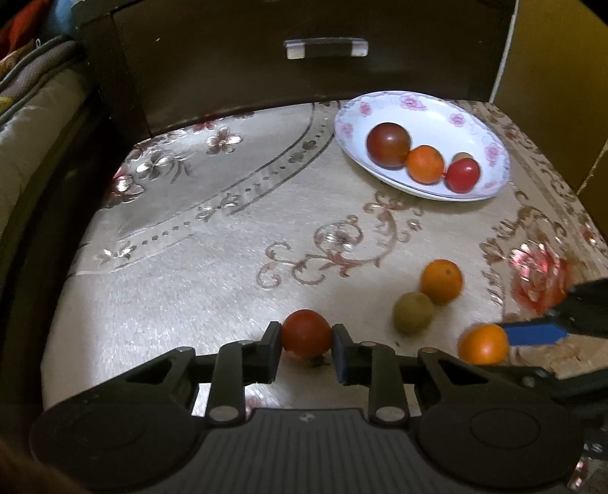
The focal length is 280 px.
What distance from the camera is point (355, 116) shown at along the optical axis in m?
0.264

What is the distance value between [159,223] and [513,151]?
410 millimetres

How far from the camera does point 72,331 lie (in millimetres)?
156

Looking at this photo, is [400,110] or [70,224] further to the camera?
[400,110]

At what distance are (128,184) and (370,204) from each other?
247 mm

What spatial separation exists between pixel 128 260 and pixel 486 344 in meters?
0.268

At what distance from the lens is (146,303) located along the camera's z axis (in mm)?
184

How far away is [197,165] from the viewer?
261 mm

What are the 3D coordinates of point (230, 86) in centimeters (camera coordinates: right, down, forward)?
(-8.5, -20.0, 26.7)

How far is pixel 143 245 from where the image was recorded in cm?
21.0

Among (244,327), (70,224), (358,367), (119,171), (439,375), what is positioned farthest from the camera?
(119,171)

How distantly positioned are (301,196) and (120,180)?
205 millimetres

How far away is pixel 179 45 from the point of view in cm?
20.8

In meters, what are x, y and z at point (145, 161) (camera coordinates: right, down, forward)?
(-0.181, -0.114, 0.268)

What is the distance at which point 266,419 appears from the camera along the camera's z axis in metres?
0.056

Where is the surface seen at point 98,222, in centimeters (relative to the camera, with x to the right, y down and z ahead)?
(-19.9, -3.8, 21.7)

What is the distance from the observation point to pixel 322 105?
0.974 ft

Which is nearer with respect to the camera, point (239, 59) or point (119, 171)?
point (239, 59)

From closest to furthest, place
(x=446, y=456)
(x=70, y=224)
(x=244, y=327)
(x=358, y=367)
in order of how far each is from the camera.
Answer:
(x=446, y=456), (x=358, y=367), (x=244, y=327), (x=70, y=224)

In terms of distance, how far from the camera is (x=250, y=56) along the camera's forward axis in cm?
24.2

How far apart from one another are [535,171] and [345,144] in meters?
0.254

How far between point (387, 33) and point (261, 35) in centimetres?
14.3

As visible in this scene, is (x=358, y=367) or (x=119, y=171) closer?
(x=358, y=367)
